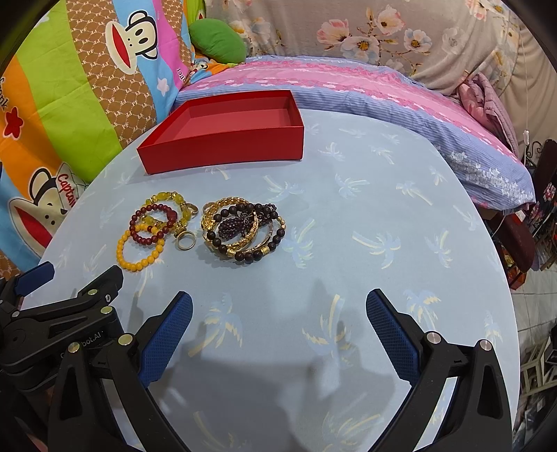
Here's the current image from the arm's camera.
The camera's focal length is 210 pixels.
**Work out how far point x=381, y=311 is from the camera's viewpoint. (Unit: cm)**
Around 9 centimetres.

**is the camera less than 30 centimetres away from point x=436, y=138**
no

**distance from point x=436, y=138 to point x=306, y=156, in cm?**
Roughly 41 centimetres in a straight line.

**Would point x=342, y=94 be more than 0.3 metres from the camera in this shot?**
yes

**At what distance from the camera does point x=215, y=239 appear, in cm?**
18 centimetres or so.

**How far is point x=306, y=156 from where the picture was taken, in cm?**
Around 29 centimetres.

